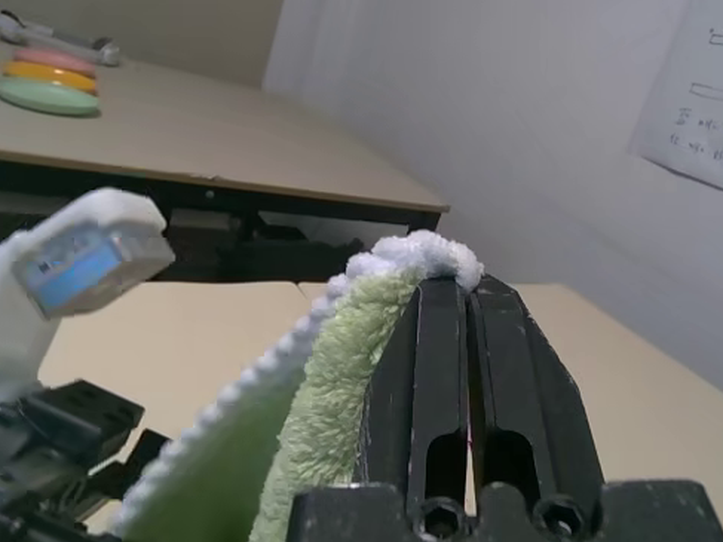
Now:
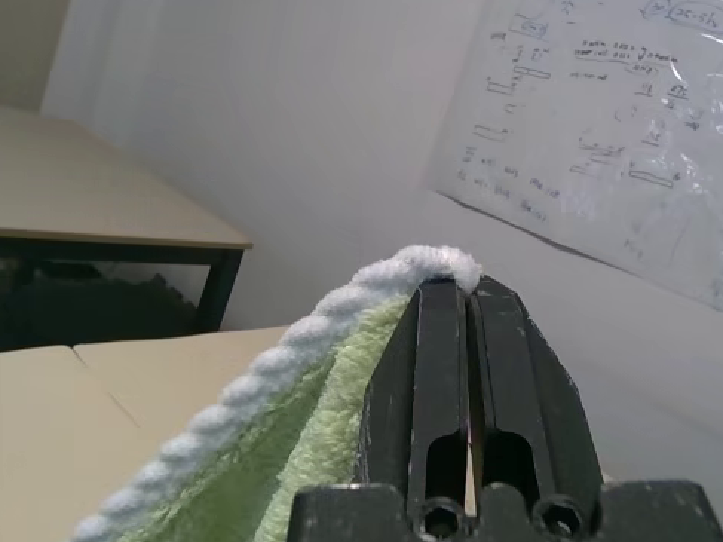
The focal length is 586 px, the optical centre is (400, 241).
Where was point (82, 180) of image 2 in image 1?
[297, 144]
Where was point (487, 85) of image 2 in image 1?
[710, 37]
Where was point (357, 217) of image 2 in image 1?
[553, 185]
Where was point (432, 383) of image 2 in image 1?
on the gripper
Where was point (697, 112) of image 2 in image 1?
out of view
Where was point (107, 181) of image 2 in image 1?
[317, 146]
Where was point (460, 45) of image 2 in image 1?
out of view
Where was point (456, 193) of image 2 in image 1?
[667, 159]
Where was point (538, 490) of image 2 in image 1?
on the gripper
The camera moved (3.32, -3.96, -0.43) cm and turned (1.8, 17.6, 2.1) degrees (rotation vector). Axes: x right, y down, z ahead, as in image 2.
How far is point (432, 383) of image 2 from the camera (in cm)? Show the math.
Same point in image 1: it moves with the camera, so can't triangulate
Estimated depth: about 8.9 cm
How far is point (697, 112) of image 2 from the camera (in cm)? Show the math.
Same point in image 1: out of view, so can't triangulate
Estimated depth: about 117.0 cm
